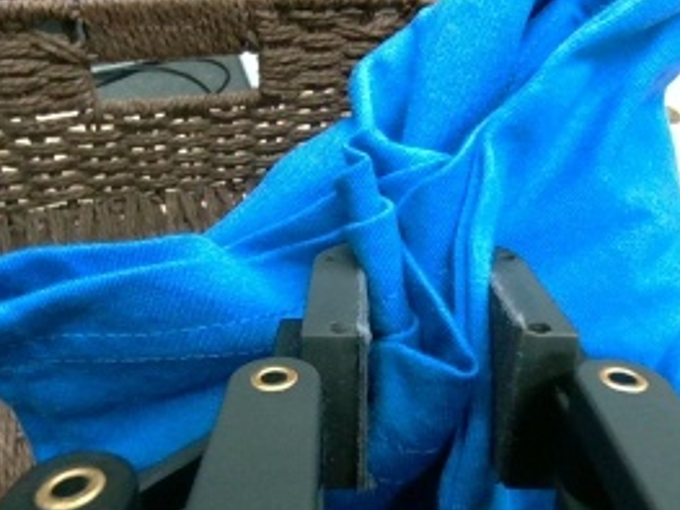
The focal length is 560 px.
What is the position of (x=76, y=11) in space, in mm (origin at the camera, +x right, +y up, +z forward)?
(-116, 108, 251)

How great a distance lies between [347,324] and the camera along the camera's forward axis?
2.98 inches

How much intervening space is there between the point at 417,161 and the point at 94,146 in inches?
9.76

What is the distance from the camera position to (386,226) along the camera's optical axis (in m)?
0.091

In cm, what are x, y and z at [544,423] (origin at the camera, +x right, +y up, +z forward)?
(2.8, -2.3, 7.6)

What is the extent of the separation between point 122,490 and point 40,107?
0.265 m

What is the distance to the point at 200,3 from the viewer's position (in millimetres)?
263

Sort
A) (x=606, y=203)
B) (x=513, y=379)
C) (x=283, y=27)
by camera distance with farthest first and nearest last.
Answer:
1. (x=283, y=27)
2. (x=606, y=203)
3. (x=513, y=379)

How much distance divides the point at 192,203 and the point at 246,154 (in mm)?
43

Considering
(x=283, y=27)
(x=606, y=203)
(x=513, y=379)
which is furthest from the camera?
(x=283, y=27)

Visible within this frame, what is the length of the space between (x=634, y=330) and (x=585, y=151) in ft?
0.105

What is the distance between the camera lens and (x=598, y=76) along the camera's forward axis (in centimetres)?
9.3

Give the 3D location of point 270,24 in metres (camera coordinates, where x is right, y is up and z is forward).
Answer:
(-0.034, 0.114, 0.279)

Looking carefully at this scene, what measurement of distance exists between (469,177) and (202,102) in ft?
0.775

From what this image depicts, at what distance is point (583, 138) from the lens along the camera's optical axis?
9.5 cm

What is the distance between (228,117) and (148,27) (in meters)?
0.062

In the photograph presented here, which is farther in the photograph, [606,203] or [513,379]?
[606,203]

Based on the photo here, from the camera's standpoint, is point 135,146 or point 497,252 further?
point 135,146

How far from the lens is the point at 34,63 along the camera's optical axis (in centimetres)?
25.9

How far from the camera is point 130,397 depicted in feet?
0.322

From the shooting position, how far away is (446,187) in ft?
0.303

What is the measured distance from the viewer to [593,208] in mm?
96

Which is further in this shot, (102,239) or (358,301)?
(102,239)
